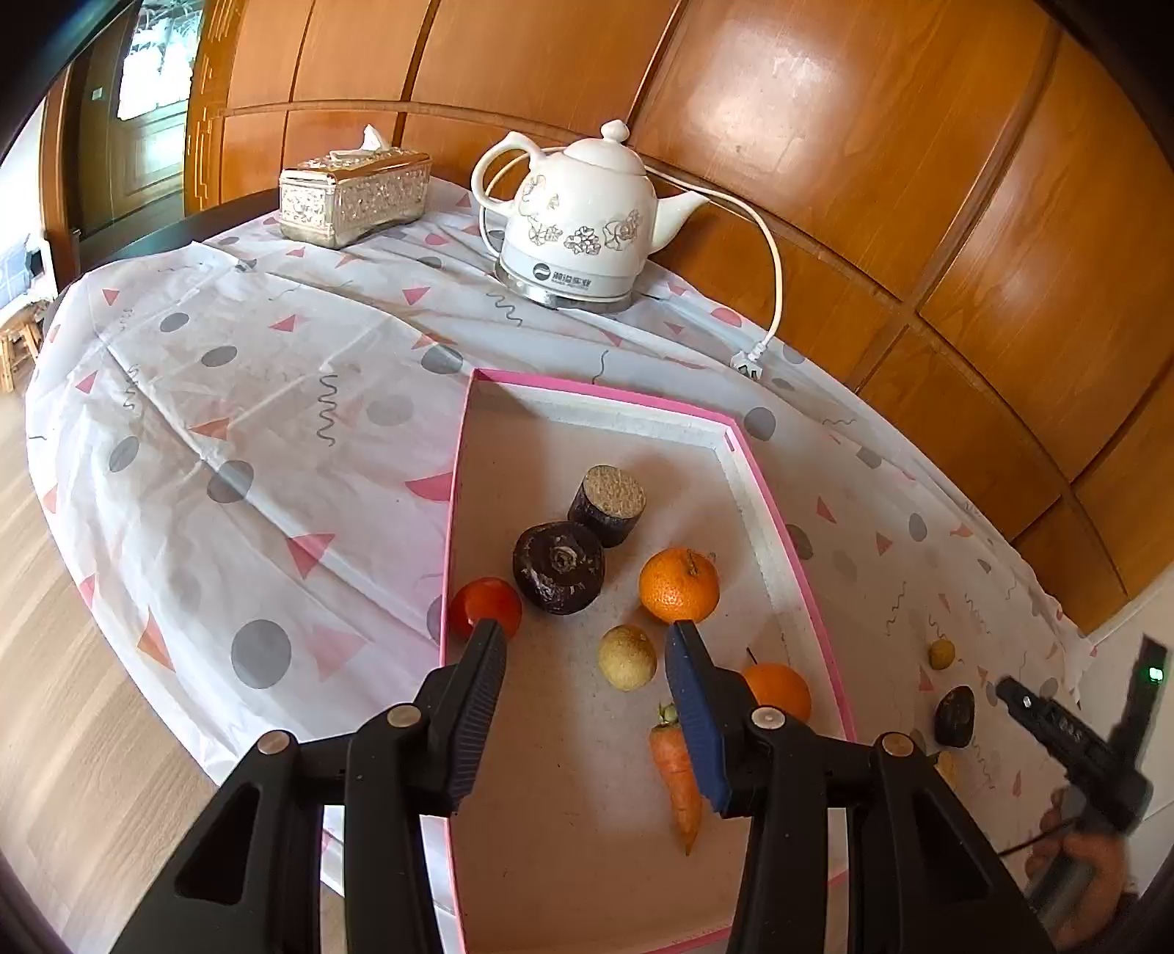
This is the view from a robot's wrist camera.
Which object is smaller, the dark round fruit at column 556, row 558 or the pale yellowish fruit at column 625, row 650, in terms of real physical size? The pale yellowish fruit
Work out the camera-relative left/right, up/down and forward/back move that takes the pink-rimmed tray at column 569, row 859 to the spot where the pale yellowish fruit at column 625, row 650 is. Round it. Right 2 centimetres, up 8 centimetres and forward 4 centimetres
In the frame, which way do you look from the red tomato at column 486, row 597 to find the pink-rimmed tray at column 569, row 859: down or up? Down
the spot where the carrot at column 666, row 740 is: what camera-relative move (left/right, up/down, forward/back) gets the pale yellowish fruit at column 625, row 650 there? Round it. Right 2 centimetres, down 4 centimetres and back 1 centimetre
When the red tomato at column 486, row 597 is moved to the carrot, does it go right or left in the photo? Right
